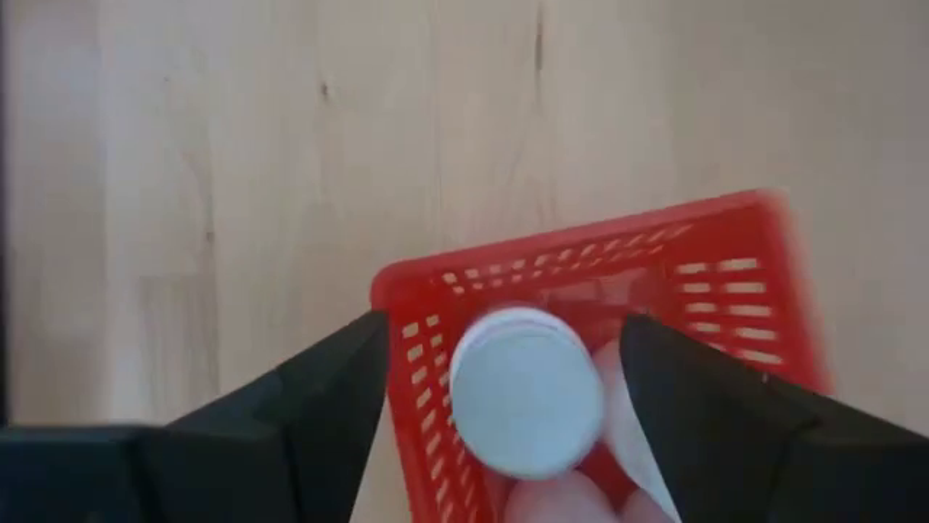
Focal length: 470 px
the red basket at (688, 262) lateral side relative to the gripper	right
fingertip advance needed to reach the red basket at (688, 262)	5.3 cm
